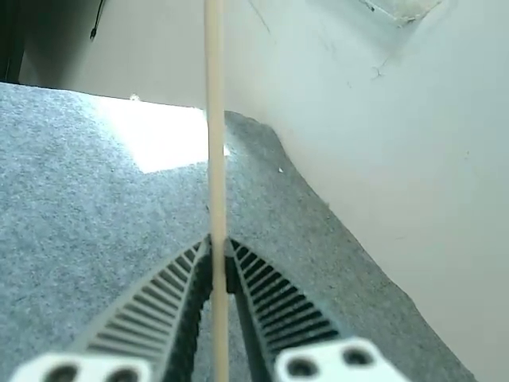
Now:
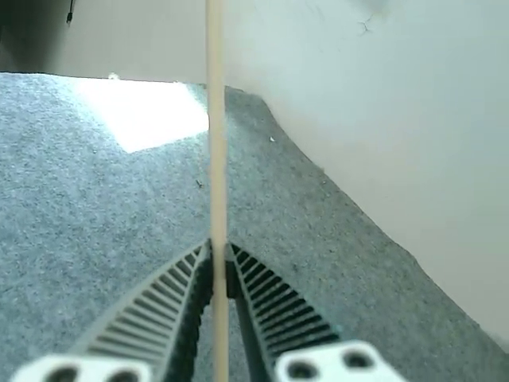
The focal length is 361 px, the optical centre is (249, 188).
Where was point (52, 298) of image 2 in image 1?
[63, 310]
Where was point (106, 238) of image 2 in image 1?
[117, 256]
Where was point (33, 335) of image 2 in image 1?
[42, 346]
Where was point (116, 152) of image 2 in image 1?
[133, 172]
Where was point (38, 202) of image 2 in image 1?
[56, 215]
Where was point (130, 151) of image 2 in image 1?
[146, 172]
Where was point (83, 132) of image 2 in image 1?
[103, 150]
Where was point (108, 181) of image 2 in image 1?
[123, 199]
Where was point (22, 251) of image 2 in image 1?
[38, 262]
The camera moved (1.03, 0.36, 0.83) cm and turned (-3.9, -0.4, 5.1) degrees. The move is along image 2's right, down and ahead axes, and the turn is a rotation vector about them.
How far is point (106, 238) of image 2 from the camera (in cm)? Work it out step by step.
Match in image 1: (117, 256)
Lens distortion: small
Corrected for the turn = (117, 256) rotated by (3.9, 0.4, -5.1) degrees = (127, 242)
Shift in x = 127 - 106 = 21 px
Pixels from centre = 127 - 249 = -122 px
Depth = (focal length * move right - pixels from centre * move ahead) / shift = (361 * 1.03 - (-122) * 0.83) / 21 = (371.83 - (-101.26)) / 21 = 473.09 / 21 = 22.5 cm
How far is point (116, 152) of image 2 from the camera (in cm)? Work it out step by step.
Match in image 1: (133, 172)
Lens distortion: small
Corrected for the turn = (133, 172) rotated by (3.9, 0.4, -5.1) degrees = (133, 158)
Shift in x = 133 - 116 = 17 px
Pixels from centre = 133 - 249 = -116 px
Depth = (focal length * move right - pixels from centre * move ahead) / shift = (361 * 1.03 - (-116) * 0.83) / 17 = (371.83 - (-96.28)) / 17 = 468.11 / 17 = 27.5 cm
